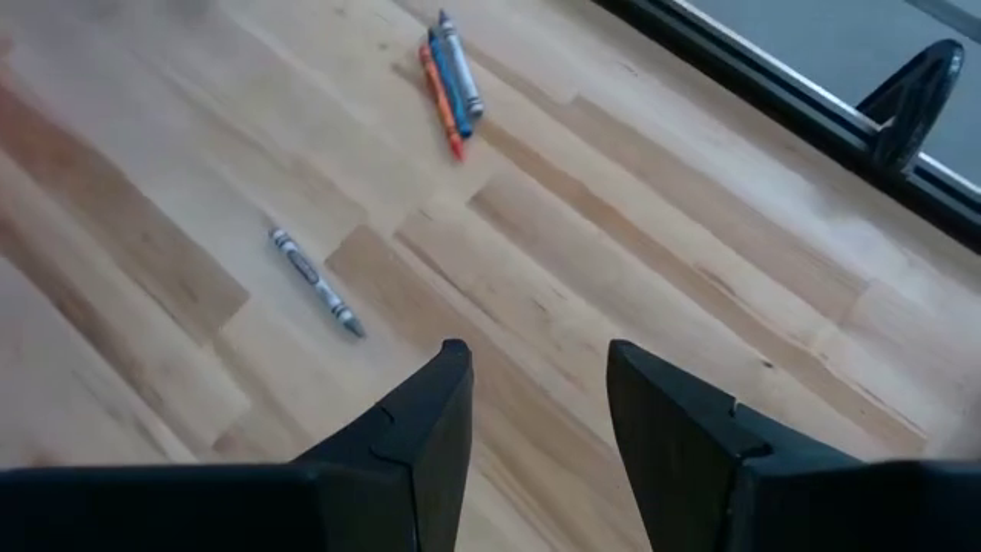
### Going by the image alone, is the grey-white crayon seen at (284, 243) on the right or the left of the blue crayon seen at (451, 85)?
left

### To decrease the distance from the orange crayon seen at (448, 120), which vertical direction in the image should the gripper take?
up

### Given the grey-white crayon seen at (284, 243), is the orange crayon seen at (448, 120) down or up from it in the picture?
up

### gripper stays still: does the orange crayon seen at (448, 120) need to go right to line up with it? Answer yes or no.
yes

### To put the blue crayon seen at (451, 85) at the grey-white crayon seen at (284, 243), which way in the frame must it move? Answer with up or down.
down

